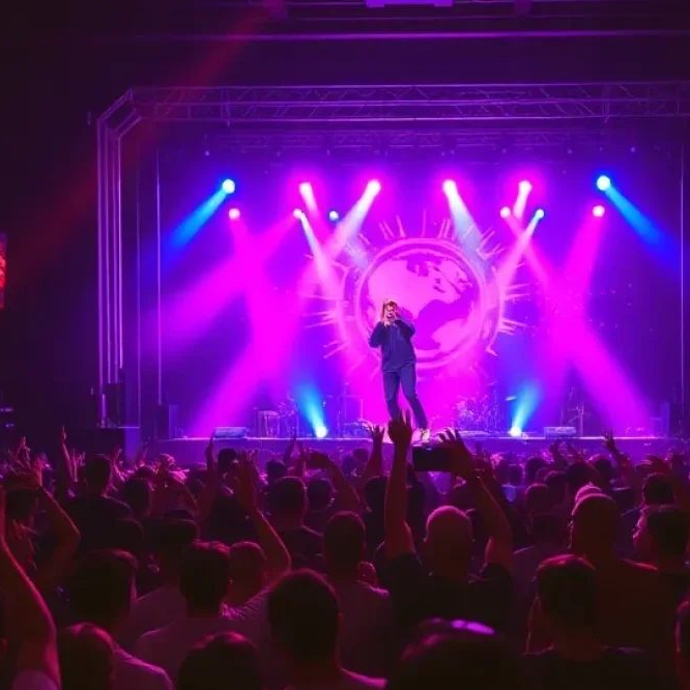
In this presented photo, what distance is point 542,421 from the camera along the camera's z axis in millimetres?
17161

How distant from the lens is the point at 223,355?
57.8 feet

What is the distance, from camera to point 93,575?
2679 mm

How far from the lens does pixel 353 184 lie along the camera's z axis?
17.5 meters

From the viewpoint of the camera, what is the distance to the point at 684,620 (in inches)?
80.5

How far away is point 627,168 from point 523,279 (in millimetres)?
2242

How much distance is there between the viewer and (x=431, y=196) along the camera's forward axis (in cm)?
1752

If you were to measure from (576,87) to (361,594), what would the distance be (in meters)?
12.1

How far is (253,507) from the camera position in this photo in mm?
3693

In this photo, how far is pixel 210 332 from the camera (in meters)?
17.7

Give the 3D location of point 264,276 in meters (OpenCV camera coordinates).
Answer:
(-1.22, -1.05, 17.66)

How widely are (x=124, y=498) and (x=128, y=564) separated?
94.3 inches

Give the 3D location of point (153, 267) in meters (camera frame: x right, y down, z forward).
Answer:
(-2.72, -1.10, 16.66)

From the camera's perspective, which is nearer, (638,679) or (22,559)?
(638,679)

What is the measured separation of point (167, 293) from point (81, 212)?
3496 millimetres

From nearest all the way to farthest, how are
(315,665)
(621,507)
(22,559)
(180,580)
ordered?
(315,665)
(180,580)
(22,559)
(621,507)

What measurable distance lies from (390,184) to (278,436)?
4.24 m

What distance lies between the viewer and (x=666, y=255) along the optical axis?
16984 mm

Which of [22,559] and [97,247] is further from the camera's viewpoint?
[97,247]

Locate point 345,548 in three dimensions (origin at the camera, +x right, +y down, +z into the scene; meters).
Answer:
(0.00, 0.56, 3.18)

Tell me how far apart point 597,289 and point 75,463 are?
11.6 m

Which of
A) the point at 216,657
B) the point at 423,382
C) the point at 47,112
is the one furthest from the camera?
the point at 423,382

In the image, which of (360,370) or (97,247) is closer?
(97,247)
